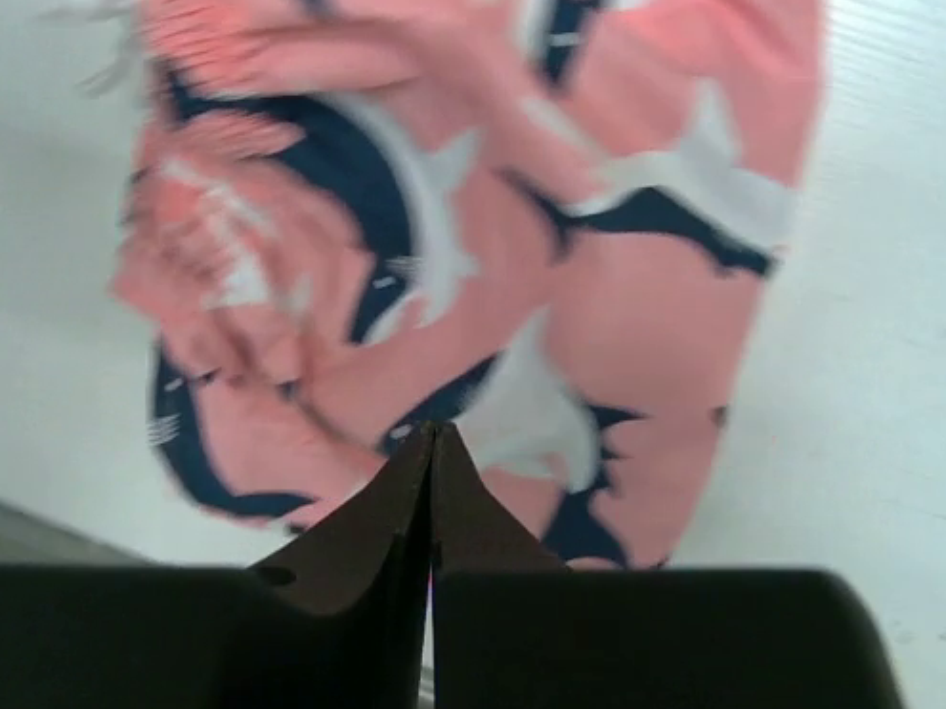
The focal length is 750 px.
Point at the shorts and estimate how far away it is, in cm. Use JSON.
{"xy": [486, 211], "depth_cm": 27.8}
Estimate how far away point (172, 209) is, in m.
0.303
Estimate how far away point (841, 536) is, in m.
0.302
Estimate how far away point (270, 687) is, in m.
0.039
